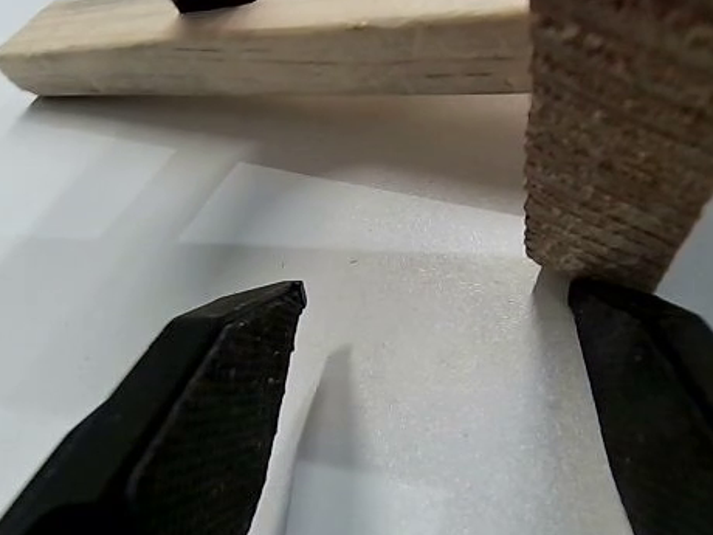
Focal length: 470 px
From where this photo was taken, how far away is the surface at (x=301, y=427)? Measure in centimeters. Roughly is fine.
10 cm

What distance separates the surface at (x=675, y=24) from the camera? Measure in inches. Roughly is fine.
2 in

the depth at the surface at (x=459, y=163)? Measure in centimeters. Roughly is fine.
12 cm

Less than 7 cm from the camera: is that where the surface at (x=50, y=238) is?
No

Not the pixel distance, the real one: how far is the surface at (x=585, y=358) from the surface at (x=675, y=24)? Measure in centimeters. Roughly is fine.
6 cm

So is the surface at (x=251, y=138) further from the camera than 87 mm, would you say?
Yes

